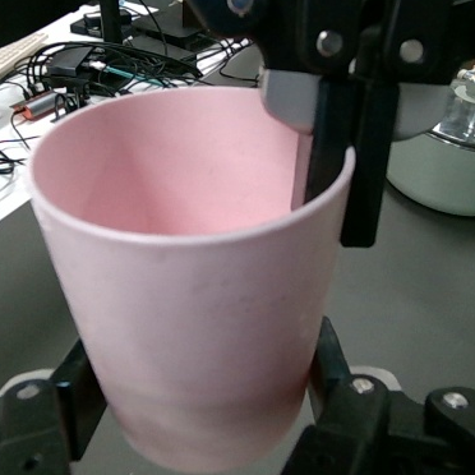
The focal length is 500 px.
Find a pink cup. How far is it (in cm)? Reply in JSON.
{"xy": [193, 278], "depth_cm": 8.2}
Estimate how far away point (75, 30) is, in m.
1.32
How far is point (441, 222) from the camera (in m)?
0.78
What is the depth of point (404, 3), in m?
0.10
